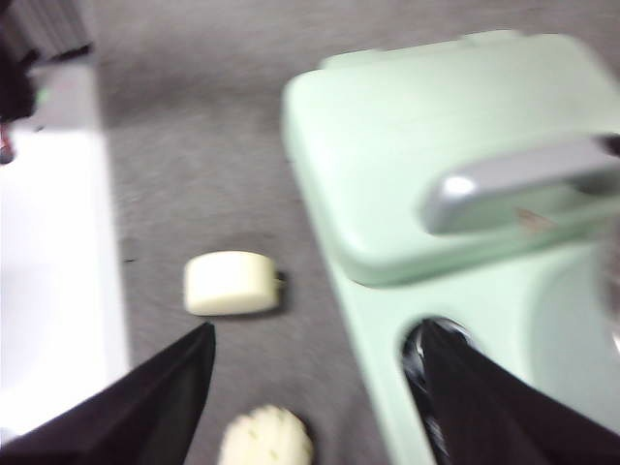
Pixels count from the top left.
straight-line distance the spot at (593, 103) to the chrome handle near (515, 171): 0.140 m
the spot at (325, 35) distance from lens: 0.475 m
depth reading for the chrome handle near (515, 171): 0.239 m
